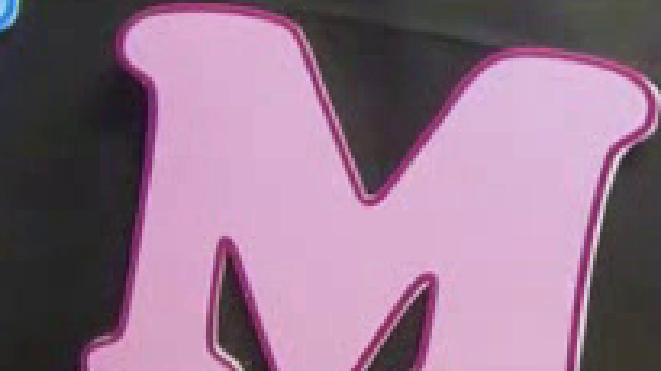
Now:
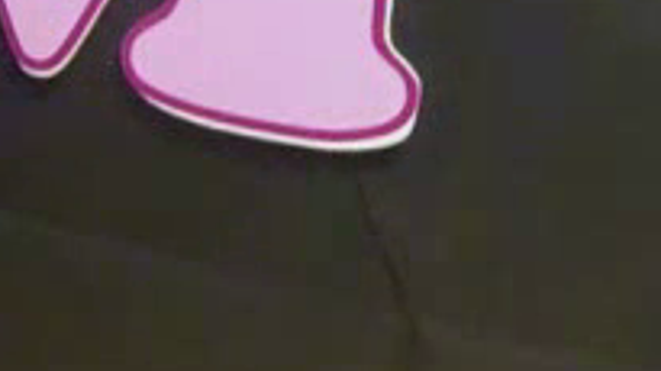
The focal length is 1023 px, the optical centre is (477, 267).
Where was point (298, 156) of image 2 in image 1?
out of view
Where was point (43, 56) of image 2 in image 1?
out of view
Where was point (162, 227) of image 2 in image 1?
out of view
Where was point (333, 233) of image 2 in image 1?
out of view
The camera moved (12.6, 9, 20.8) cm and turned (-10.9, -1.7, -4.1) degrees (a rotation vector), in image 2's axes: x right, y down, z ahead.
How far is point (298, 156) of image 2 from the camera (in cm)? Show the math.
In image 1: out of view, so can't triangulate
Estimated depth ≈ 49.8 cm
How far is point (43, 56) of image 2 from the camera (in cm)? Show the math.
In image 1: out of view, so can't triangulate
Estimated depth ≈ 47.5 cm
